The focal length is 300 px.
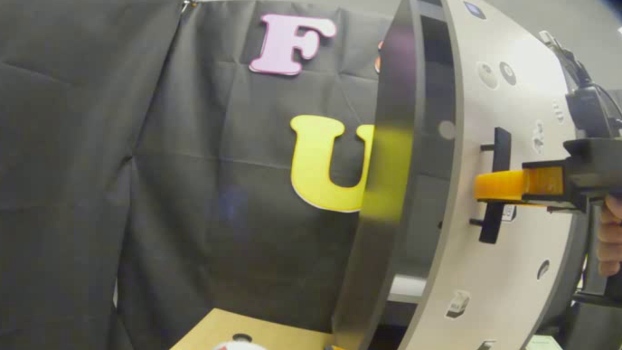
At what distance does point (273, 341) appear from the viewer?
2.313ft

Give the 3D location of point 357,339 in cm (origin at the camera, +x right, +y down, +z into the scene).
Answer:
(9.5, 31.9, 42.6)

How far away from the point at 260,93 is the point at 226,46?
0.925ft

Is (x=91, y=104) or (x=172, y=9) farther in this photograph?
(x=172, y=9)

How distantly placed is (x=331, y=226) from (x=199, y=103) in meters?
0.64

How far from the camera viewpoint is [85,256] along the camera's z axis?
0.63 metres

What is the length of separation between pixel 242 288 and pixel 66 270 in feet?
1.88

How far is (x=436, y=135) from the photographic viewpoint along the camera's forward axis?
74.8 centimetres

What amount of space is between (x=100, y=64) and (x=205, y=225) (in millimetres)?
700

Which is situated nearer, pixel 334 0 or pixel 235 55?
pixel 235 55

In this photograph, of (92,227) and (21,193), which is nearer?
(21,193)

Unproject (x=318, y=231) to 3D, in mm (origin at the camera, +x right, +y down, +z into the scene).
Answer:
(26, 196, 866)

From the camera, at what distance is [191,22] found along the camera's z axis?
3.179 ft

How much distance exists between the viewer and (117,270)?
2.644 feet

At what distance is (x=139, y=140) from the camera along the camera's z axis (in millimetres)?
862

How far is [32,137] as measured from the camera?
0.47 m

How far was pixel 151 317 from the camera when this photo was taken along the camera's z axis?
812 mm

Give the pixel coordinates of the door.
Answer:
[497, 260]

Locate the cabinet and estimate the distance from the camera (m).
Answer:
(398, 179), 0.466 m

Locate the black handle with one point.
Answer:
[503,148]
